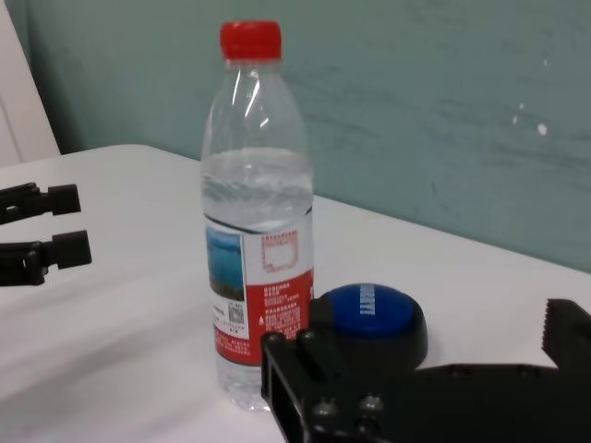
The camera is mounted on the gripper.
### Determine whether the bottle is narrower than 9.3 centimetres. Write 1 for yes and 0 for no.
1

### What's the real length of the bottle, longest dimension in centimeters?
That's around 22.3 centimetres.

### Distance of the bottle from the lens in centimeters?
I'd estimate 29.5 centimetres.

